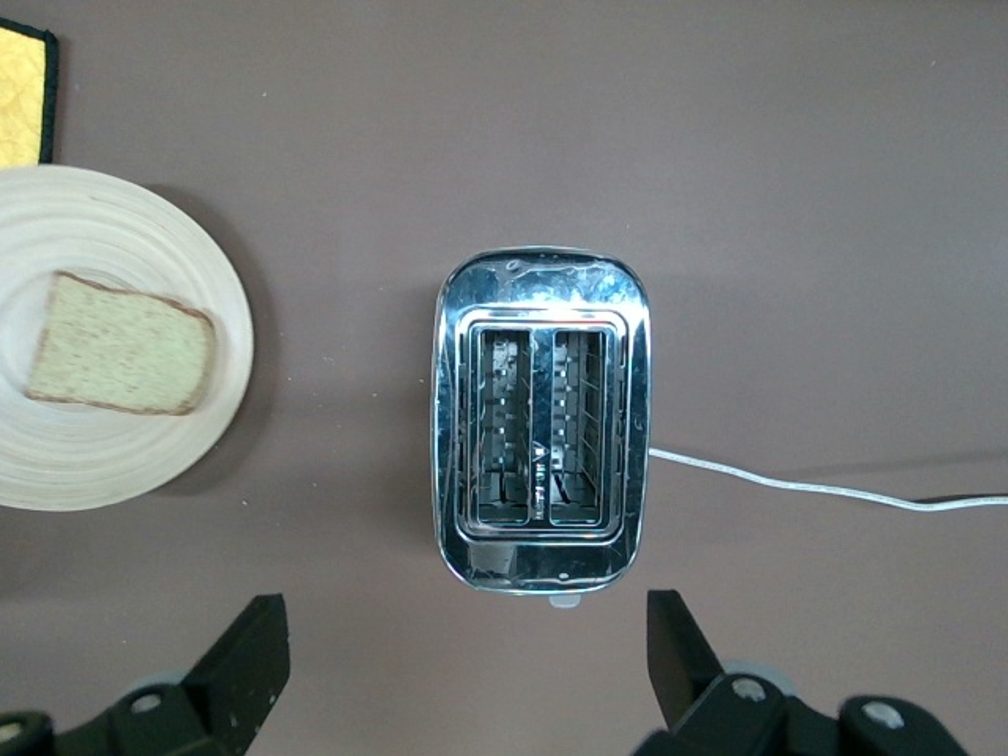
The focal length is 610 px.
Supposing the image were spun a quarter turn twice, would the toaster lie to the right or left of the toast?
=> left
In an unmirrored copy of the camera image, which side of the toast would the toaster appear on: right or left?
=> right
